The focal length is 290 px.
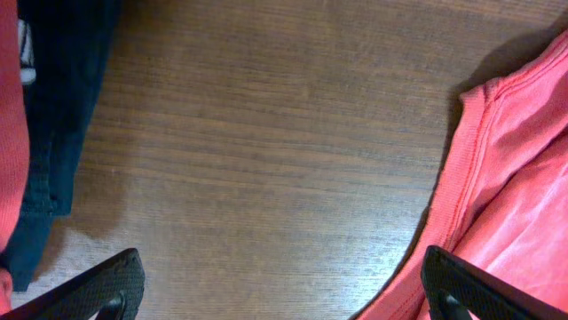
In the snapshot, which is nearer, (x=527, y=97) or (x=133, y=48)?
(x=133, y=48)

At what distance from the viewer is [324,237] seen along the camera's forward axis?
17.0 cm

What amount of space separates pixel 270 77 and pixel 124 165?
0.089 meters

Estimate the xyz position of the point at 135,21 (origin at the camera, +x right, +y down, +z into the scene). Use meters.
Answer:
(-0.072, -0.067, 0.137)

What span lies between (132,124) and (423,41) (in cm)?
15.9

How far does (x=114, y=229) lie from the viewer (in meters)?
0.156

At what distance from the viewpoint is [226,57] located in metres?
0.145

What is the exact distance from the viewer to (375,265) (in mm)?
177

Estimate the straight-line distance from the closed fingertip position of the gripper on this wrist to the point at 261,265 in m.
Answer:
0.080

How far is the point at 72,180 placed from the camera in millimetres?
133

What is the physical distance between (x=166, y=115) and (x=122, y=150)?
3.0 cm

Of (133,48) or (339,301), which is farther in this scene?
(339,301)

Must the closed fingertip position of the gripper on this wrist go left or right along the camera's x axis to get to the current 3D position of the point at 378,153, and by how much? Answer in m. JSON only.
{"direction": "right", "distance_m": 0.054}

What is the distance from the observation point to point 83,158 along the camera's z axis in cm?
14.7

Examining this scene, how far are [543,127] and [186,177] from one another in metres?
0.209

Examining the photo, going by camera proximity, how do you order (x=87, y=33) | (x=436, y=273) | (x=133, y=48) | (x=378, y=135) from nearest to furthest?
(x=436, y=273)
(x=87, y=33)
(x=133, y=48)
(x=378, y=135)

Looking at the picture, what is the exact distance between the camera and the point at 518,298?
0.061m

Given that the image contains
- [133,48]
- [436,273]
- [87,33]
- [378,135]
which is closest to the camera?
[436,273]

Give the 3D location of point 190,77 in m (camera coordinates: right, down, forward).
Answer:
(-0.047, -0.042, 0.145)

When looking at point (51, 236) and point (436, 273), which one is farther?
point (51, 236)

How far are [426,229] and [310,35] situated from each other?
0.133 metres

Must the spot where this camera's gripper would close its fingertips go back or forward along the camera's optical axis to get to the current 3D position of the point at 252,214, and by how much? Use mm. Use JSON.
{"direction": "forward", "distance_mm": 67}

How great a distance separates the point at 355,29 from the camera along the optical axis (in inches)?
5.86

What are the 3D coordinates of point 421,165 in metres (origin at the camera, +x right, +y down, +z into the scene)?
(0.080, 0.003, 0.167)

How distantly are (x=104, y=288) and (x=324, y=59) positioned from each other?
0.133 m

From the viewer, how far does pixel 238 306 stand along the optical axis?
6.80 inches

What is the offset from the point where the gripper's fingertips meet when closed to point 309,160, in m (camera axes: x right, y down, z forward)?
(0.015, -0.034, 0.065)
